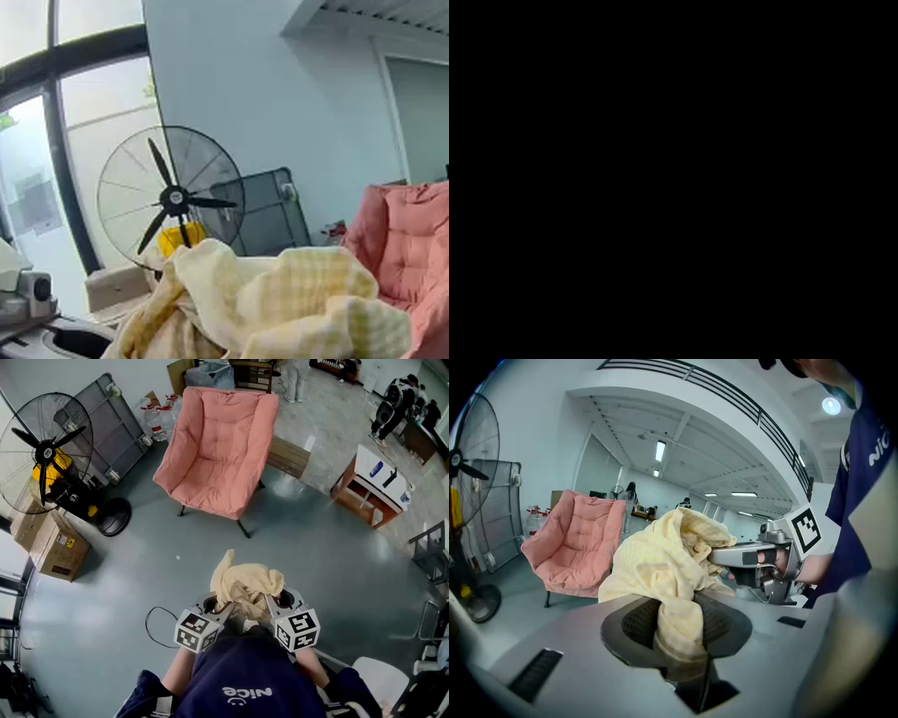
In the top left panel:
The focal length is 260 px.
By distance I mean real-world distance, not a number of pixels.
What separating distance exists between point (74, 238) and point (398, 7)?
4.200 meters

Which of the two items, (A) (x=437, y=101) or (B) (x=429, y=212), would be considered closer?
(B) (x=429, y=212)

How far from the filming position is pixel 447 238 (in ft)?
2.462

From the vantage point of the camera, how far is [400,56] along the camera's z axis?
9.108ft

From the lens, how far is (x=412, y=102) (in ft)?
9.119

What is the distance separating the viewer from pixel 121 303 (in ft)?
6.357

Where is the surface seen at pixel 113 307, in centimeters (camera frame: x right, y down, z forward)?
(-92.7, 95.3, 190.3)

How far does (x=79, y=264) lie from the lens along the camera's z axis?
242.5 cm

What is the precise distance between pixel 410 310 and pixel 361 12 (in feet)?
10.283

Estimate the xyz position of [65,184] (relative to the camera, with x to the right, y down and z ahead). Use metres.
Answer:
(-1.539, 0.004, 2.469)

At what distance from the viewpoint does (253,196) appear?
6.990ft

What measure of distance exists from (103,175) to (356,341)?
5.090 feet

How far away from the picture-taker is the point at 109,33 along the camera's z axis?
8.410 feet

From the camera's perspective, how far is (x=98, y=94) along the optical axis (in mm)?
2632

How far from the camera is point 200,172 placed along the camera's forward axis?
2125 millimetres

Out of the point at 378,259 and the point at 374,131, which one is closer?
the point at 378,259

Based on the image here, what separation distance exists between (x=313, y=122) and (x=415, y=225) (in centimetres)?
170.7

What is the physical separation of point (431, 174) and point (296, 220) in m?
2.182

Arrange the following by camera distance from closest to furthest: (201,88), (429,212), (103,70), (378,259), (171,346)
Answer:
(171,346)
(429,212)
(378,259)
(201,88)
(103,70)

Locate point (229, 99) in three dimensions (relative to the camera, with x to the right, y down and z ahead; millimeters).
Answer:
(22, -713, 2353)

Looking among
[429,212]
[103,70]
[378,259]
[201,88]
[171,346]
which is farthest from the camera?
[103,70]

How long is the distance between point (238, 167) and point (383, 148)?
5.398 ft

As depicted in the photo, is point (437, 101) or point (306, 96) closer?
point (306, 96)
